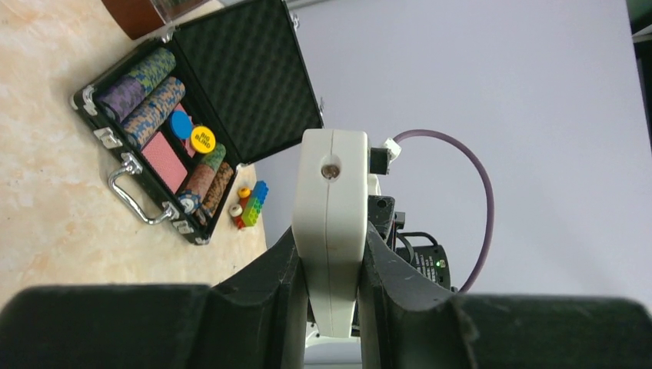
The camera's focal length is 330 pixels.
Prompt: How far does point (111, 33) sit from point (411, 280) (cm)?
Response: Roughly 58.4 cm

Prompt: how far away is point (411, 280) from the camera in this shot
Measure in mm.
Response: Roughly 92 mm

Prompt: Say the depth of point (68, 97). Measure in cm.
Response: Roughly 40.8 cm

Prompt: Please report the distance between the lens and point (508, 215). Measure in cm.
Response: Roughly 82.5 cm

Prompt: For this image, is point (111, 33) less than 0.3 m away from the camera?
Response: No

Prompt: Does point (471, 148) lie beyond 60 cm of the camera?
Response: Yes

